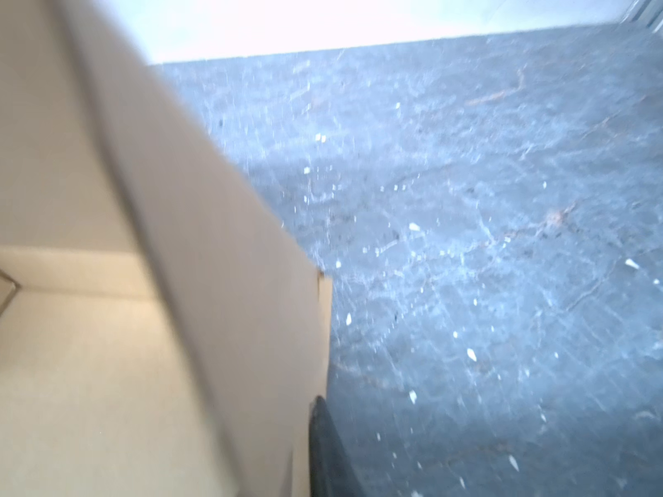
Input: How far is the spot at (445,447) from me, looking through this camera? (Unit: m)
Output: It's 0.175 metres away.
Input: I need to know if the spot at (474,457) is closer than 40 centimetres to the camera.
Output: yes
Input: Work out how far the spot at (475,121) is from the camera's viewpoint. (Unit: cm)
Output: Roughly 34.1 centimetres from the viewpoint.
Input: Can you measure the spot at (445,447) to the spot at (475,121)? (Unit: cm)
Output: Roughly 31.3 centimetres.
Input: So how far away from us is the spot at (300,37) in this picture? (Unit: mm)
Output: Somewhere near 457 millimetres.
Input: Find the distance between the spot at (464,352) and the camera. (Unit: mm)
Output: I'd estimate 204 millimetres.
